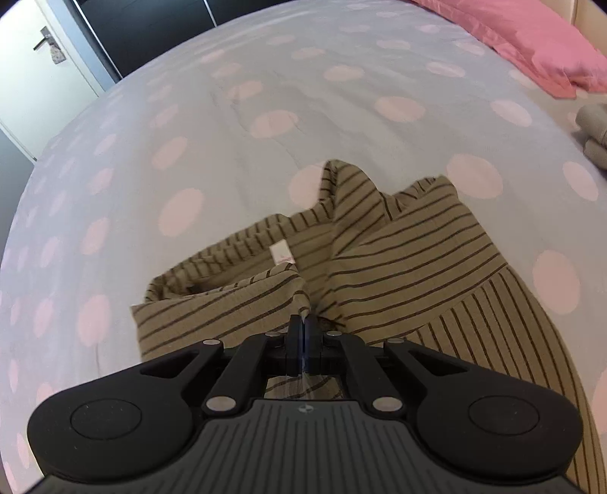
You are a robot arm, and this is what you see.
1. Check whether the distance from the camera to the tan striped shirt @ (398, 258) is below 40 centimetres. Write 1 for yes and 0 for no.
1
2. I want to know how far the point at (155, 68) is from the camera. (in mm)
about 686 millimetres
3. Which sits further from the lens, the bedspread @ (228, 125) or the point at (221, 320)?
the bedspread @ (228, 125)
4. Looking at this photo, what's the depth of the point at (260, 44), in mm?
about 547 millimetres
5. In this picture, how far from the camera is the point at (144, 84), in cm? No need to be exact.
about 62 centimetres
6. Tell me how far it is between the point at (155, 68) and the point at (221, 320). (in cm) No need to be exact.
about 92 centimetres
